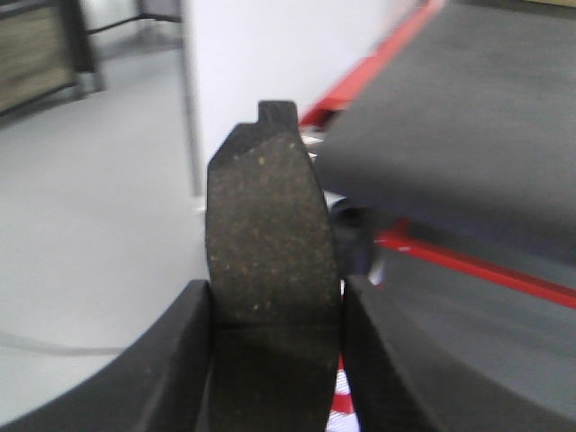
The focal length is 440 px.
Using depth, how far is the point at (389, 192) from the point at (565, 336)?
[a] 1371 mm
[b] 787 mm
Answer: [b]
Is the point at (389, 192) or is the point at (533, 230) the farther one from the camera?
[a] the point at (533, 230)
[b] the point at (389, 192)
Answer: [b]
Next: the point at (24, 409) or the point at (535, 114), which is closer to the camera?
[a] the point at (24, 409)
[b] the point at (535, 114)
Answer: [b]
